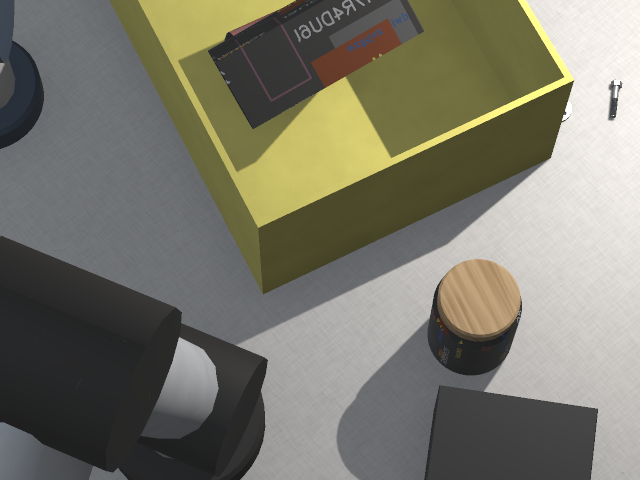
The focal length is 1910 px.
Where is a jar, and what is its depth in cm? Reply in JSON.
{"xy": [474, 317], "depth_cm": 161.9}
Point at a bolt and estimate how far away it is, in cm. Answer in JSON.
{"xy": [615, 94], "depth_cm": 180.5}
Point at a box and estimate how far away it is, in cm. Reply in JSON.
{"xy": [308, 50], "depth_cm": 164.7}
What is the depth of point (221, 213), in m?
1.76
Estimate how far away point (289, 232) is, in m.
1.63
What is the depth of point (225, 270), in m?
1.75
